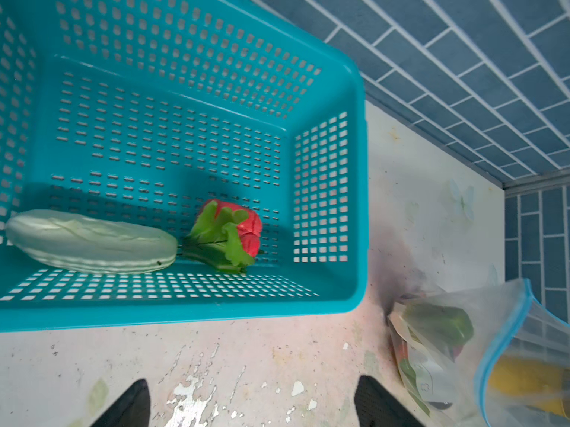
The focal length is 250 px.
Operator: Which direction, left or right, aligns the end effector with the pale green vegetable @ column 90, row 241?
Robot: Left.
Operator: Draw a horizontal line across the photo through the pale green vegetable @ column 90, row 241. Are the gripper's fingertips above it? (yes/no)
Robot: No.
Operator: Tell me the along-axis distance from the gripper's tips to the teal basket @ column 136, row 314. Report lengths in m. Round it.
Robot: 0.07 meters.
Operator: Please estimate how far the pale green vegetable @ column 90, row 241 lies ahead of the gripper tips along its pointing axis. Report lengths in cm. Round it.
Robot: 13 centimeters.
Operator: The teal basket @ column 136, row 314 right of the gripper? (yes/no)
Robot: No.
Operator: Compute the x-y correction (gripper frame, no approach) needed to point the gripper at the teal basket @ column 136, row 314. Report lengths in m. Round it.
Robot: Left: 0.08 meters; down: 0.03 meters.
